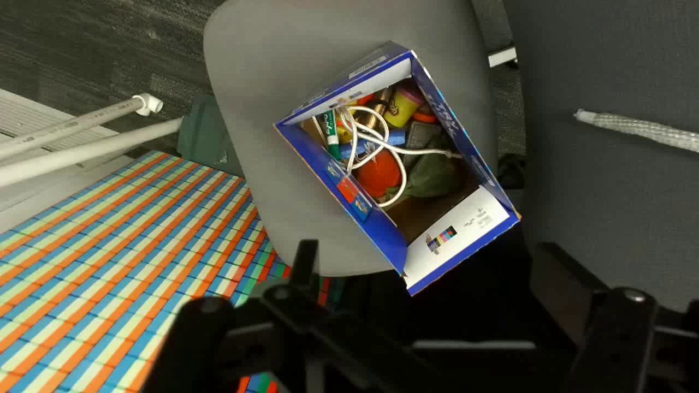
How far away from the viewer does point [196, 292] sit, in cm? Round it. That's 66 cm.
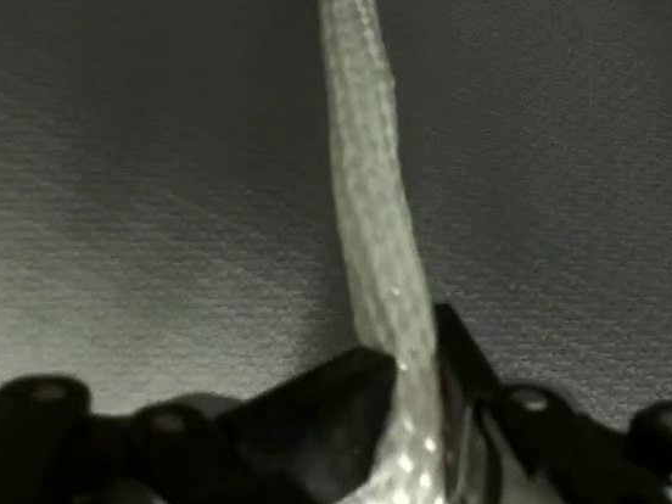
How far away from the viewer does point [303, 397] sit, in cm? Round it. That's 13 cm.
